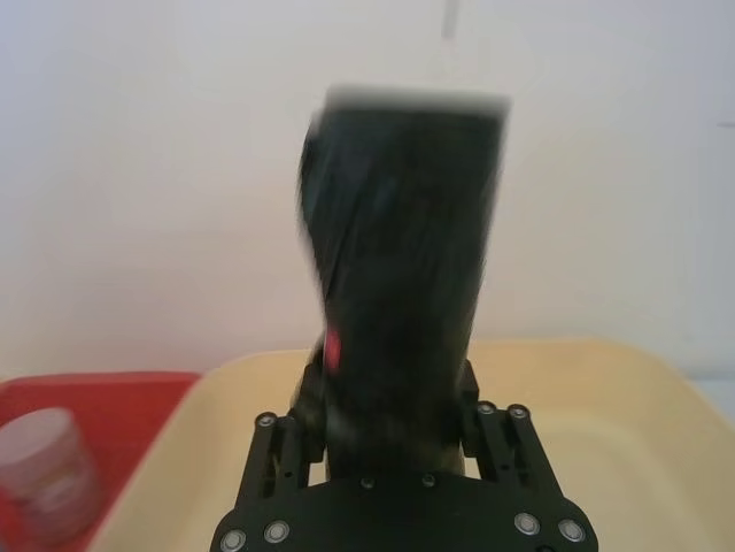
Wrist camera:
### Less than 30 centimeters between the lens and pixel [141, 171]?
No.

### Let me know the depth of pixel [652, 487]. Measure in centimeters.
~32.2 centimeters.

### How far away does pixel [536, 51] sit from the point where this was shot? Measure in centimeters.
~34.3 centimeters.

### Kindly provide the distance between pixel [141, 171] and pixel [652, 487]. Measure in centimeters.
~46.6 centimeters.

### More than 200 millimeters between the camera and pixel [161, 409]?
Yes.

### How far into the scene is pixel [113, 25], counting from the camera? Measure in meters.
~0.338 meters.

